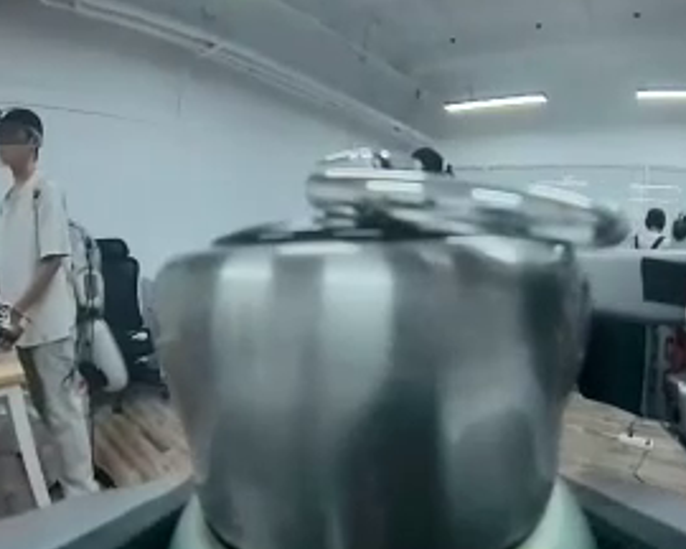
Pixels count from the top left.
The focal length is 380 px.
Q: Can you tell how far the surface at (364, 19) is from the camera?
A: approx. 13.3ft
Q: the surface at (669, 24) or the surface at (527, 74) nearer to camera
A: the surface at (669, 24)
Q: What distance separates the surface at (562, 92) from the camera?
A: approx. 15.2ft
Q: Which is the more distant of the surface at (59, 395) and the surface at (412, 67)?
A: the surface at (412, 67)
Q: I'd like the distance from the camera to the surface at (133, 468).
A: approx. 6.0ft
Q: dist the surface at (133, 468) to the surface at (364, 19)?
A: approx. 15.8ft
